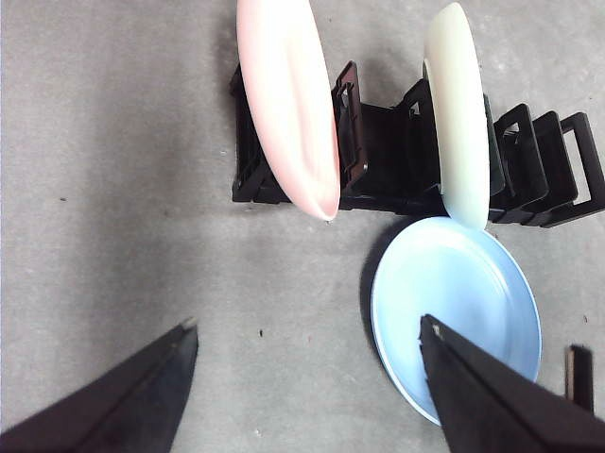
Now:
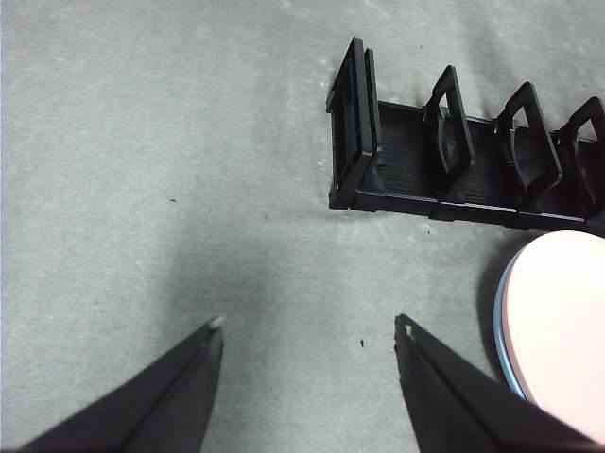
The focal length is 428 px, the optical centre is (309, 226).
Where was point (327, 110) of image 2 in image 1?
[231, 93]
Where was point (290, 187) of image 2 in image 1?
[192, 180]
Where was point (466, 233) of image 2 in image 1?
[361, 221]
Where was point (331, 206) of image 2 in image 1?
[234, 199]
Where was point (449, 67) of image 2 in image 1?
[351, 63]
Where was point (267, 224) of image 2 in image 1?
[167, 221]
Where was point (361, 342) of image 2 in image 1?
[260, 332]
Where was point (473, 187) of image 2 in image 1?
[368, 176]
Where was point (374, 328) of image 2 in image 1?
[273, 318]
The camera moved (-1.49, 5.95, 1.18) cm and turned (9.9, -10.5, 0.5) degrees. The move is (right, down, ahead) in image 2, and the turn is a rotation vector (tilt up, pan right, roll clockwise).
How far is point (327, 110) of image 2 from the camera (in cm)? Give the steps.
Match in image 1: (231, 93)
Lens distortion: small
With the camera's turn undone = (231, 93) rotated by (-9.9, 10.5, -0.5) degrees = (311, 173)
Disparity in y = 173 - 110 = 63 px
Pixels from centre = 173 - 226 = -53 px
Depth = (focal length · move down - pixels from centre · move ahead) / disparity = (428 · 5.95 - (-53) · 1.18) / 63 = (2546.6 - (-62.54)) / 63 = 2609.14 / 63 = 41.4 cm
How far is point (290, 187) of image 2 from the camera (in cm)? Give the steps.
Match in image 1: (192, 180)
Lens distortion: small
With the camera's turn undone = (192, 180) rotated by (-9.9, 10.5, -0.5) degrees = (274, 255)
Disparity in y = 255 - 187 = 68 px
Pixels from centre = 255 - 226 = 29 px
Depth = (focal length · move down - pixels from centre · move ahead) / disparity = (428 · 5.95 - 29 · 1.18) / 68 = (2546.6 - 34.22) / 68 = 2512.38 / 68 = 36.9 cm
